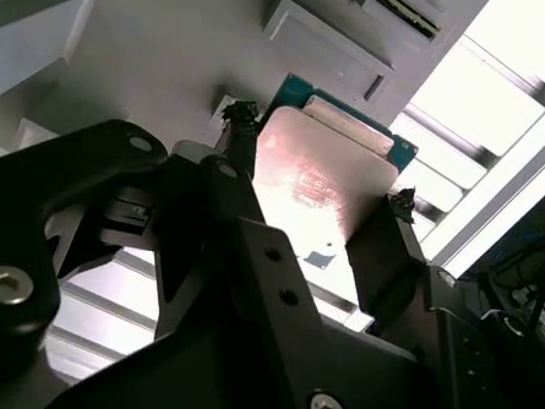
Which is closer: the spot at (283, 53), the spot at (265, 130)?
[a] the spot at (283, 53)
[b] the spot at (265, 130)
[b] the spot at (265, 130)

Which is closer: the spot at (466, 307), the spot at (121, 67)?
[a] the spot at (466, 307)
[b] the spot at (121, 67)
[a] the spot at (466, 307)

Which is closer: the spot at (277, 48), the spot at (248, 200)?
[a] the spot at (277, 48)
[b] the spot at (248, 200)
[b] the spot at (248, 200)

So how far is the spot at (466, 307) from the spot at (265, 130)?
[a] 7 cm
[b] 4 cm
[a] 7 cm

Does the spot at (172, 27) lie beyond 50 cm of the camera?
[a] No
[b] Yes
[a] No

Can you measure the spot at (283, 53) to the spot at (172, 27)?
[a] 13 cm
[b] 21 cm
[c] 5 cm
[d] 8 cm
[c] 5 cm

